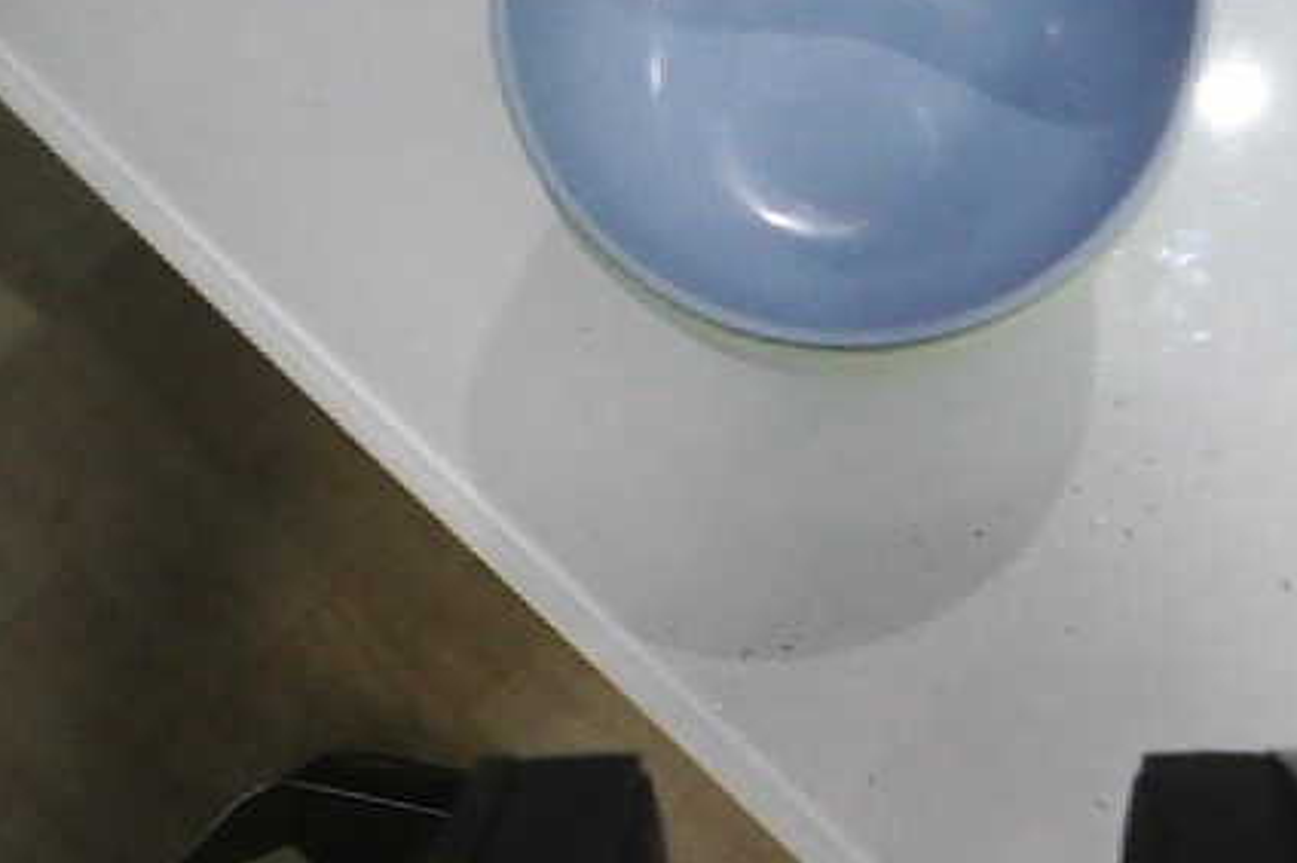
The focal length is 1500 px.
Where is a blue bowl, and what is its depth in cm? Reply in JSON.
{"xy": [845, 26], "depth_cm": 34.2}
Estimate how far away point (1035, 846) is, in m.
0.31
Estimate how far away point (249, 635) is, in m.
1.24
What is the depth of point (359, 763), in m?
1.16
